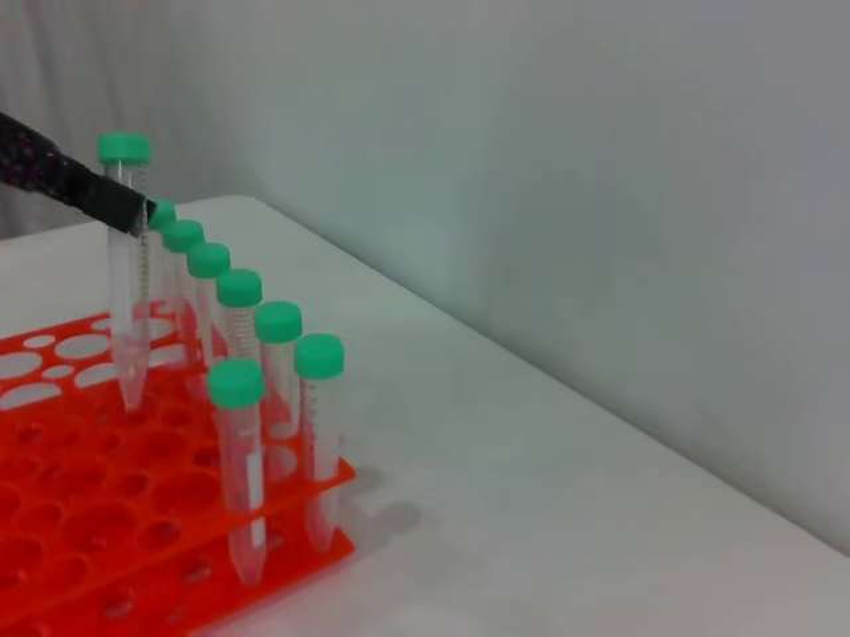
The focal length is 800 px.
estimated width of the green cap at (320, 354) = 0.8 inches
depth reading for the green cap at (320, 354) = 13.4 inches
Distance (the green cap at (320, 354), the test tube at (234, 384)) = 1.5 inches
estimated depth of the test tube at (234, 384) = 12.6 inches
